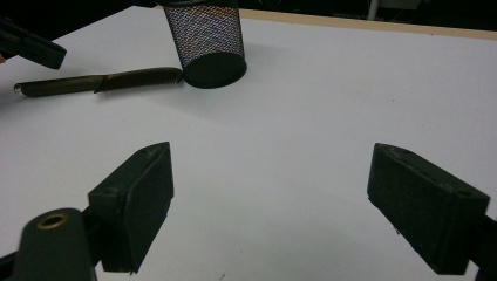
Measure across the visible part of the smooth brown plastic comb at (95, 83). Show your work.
True span ~ 21.9 cm
Edges: (17, 92), (182, 74)
Span in pixels = sqrt((182 - 17)**2 + (92 - 74)**2) = 166 px
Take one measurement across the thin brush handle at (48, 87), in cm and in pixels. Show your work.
True span ~ 11.1 cm
Edges: (15, 91), (100, 82)
Span in pixels = sqrt((100 - 15)**2 + (91 - 82)**2) = 85 px
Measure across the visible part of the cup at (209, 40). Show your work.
True span ~ 7.5 cm
Edges: (175, 45), (241, 36)
Span in pixels = sqrt((241 - 175)**2 + (45 - 36)**2) = 67 px
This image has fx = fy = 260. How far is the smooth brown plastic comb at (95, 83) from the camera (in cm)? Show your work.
Distance = focal length * true span / span in pixels = 260 * 21.9 / 166 = 34.3 cm
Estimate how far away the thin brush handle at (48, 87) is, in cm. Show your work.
Distance = focal length * true span / span in pixels = 260 * 11.1 / 85 = 34.0 cm
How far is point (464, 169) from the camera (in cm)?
19.2
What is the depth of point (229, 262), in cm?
16.3
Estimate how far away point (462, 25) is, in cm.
80.8
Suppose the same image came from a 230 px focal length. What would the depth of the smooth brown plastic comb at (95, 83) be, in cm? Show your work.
Distance = focal length * true span / span in pixels = 230 * 21.9 / 166 = 30.3 cm
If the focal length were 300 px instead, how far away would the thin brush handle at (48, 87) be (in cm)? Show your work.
Distance = focal length * true span / span in pixels = 300 * 11.1 / 85 = 39.2 cm
